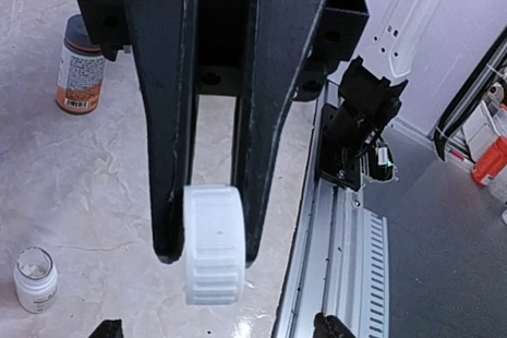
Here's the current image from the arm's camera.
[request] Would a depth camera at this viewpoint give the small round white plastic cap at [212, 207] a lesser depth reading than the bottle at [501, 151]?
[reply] yes
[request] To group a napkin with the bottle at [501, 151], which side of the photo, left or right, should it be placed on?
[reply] right
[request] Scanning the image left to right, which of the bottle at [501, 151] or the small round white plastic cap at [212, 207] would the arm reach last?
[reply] the bottle
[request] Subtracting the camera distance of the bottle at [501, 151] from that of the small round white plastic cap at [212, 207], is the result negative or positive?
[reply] negative
